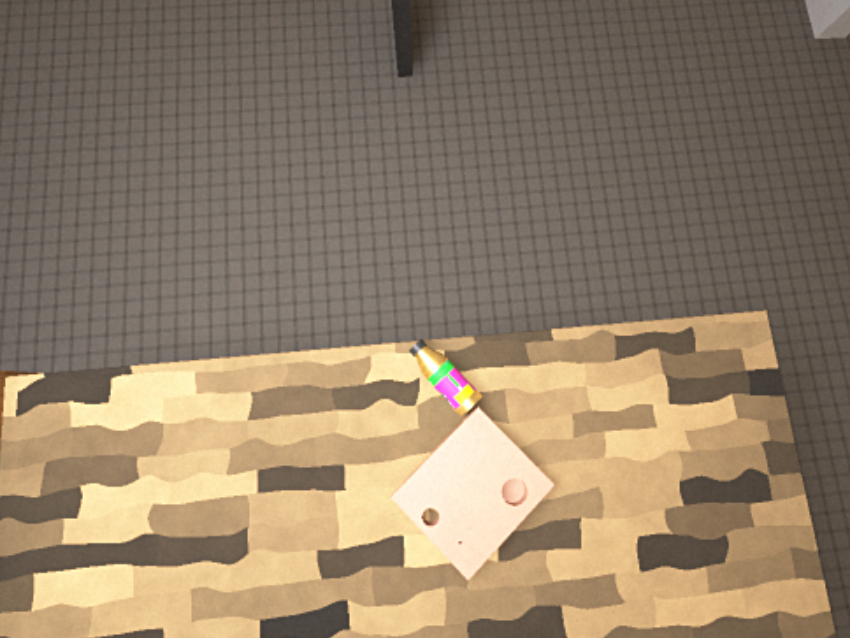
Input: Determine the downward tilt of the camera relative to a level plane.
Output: 80 degrees
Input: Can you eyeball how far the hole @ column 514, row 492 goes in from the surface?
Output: 2.5 centimetres
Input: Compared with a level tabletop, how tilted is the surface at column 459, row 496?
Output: 0 degrees
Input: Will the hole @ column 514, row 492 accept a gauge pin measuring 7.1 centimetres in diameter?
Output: no
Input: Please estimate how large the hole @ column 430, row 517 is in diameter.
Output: 2.8 centimetres
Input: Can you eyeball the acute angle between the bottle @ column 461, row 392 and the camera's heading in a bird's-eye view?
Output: 42 degrees
